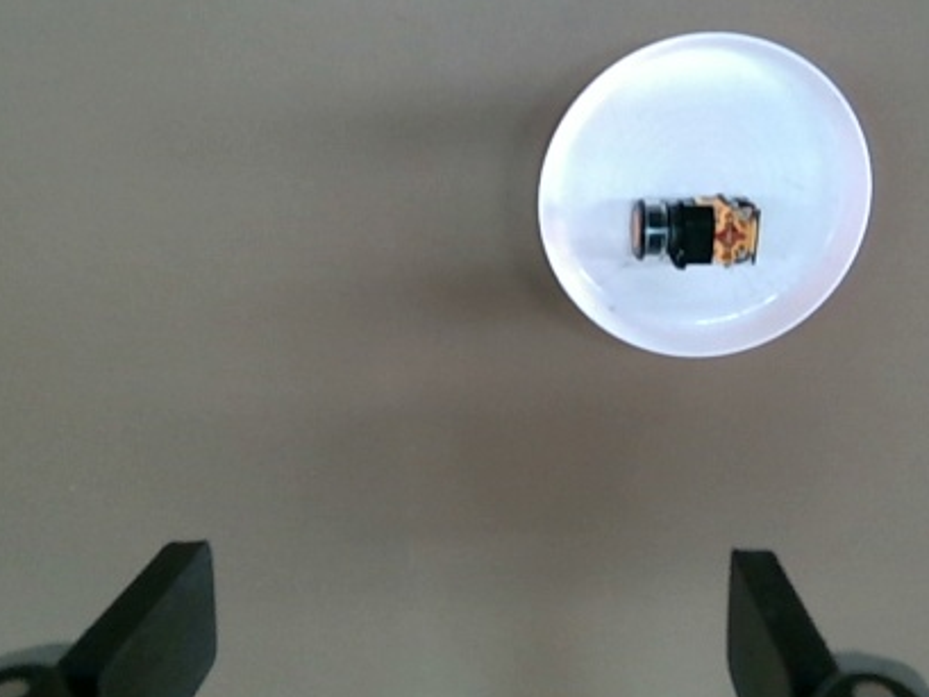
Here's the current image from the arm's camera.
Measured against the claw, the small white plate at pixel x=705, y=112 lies right.
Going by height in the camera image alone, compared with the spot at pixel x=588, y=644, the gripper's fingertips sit higher.
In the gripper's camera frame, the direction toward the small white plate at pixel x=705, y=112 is up.
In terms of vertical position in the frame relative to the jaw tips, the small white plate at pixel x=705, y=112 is further up.
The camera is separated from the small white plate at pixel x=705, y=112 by 48.8 cm.
